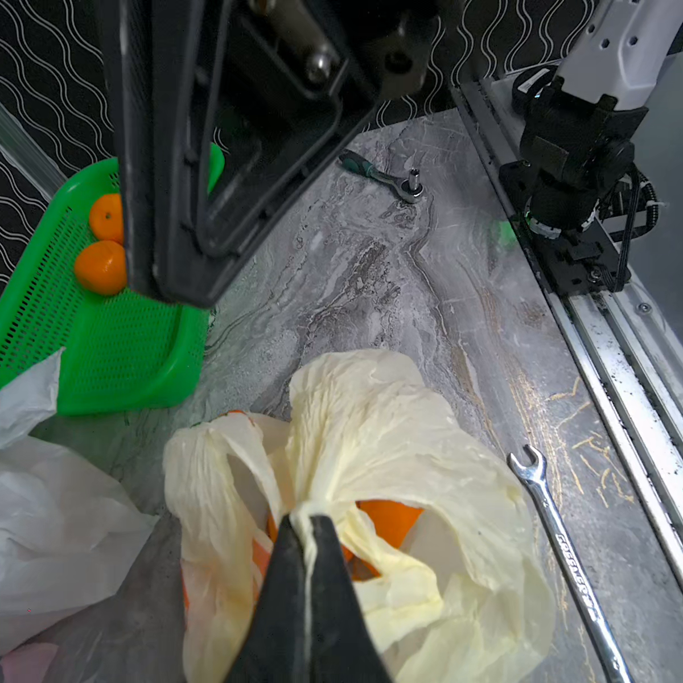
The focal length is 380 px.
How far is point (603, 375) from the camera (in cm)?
36.3
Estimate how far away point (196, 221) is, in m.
0.09
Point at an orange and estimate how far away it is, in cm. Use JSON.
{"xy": [100, 262], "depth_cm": 53.8}
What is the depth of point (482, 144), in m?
0.55
